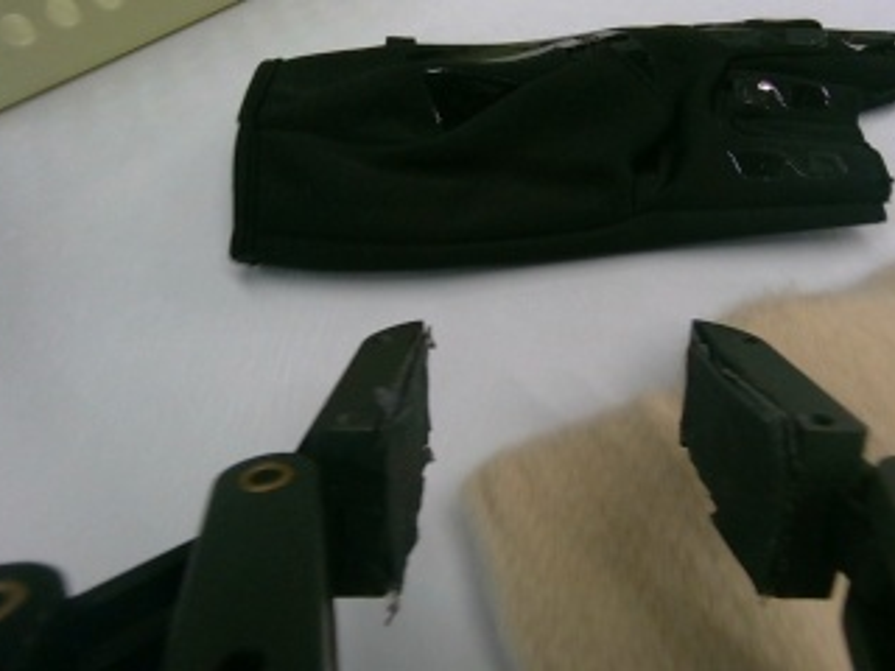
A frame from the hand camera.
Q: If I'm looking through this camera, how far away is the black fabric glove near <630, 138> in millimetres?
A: 171
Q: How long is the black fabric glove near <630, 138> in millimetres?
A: 181
